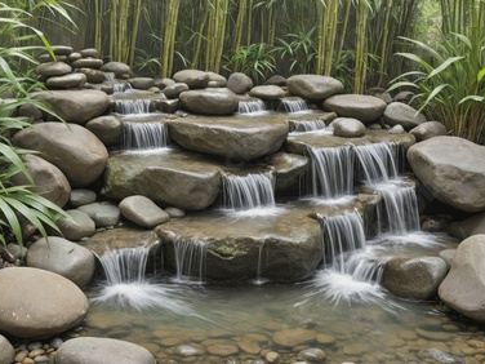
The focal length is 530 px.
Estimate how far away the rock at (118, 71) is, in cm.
623.0
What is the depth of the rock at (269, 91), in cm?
564.1
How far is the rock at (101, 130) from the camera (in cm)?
418.8
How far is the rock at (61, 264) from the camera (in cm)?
298.2
